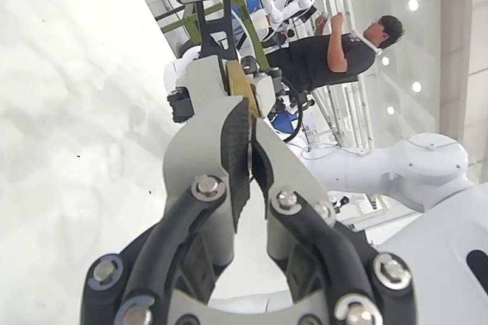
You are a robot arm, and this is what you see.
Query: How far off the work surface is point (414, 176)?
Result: 37.5 cm
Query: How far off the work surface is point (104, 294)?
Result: 15.0 cm
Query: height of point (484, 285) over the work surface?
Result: 34.1 cm
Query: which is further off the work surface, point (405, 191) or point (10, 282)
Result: point (405, 191)
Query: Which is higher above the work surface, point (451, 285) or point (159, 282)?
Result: point (451, 285)
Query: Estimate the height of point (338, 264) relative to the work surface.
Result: 20.4 cm
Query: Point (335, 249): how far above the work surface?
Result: 20.5 cm
